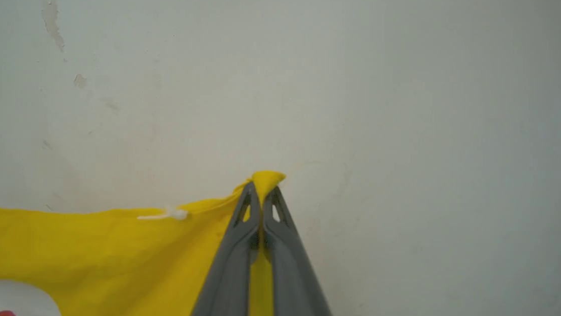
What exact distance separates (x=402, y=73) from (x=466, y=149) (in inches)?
4.75

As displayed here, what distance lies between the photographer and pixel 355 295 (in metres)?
0.341

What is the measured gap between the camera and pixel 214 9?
0.911 feet

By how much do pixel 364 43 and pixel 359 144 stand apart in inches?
4.59

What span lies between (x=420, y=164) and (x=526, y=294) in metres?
0.237

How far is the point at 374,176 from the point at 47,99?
1.444 feet

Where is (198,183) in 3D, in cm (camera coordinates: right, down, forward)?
(-10.4, 3.3, 30.9)

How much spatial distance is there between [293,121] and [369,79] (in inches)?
3.94

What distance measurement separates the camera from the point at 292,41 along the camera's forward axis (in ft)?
0.946

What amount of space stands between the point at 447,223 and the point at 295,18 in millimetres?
308

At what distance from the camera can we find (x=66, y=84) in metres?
0.302

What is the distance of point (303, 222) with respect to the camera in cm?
32.5

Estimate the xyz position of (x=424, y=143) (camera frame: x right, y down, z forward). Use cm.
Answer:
(17.2, -1.7, 30.9)

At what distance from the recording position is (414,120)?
1.001 feet

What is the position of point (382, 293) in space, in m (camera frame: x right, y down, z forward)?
(0.137, 0.182, 0.339)

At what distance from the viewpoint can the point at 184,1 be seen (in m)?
0.276

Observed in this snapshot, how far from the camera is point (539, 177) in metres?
0.311

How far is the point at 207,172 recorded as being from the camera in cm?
30.8
